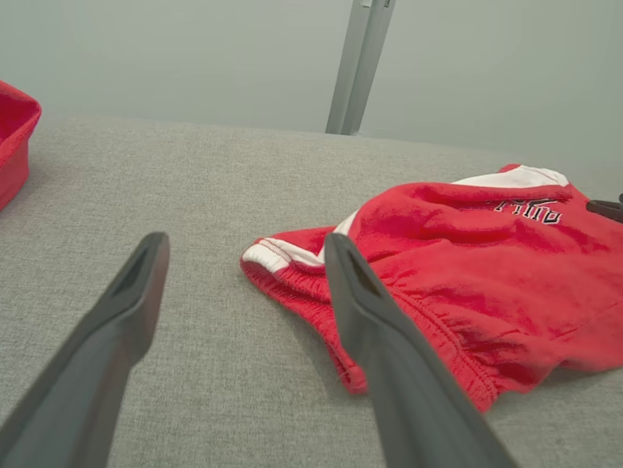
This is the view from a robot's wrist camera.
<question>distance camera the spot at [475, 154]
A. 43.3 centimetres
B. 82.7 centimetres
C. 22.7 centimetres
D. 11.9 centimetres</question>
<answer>A.</answer>
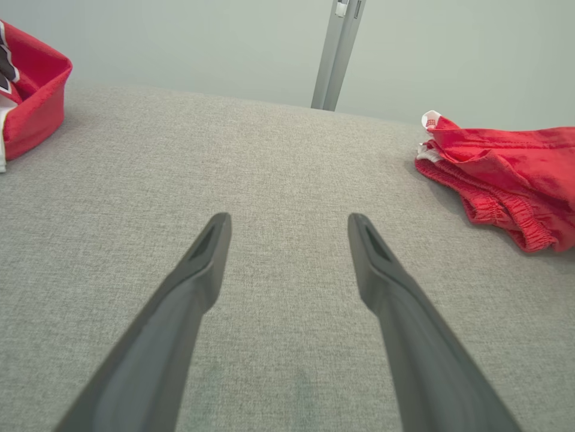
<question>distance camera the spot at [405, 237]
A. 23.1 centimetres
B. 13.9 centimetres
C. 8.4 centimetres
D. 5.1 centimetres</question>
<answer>A.</answer>
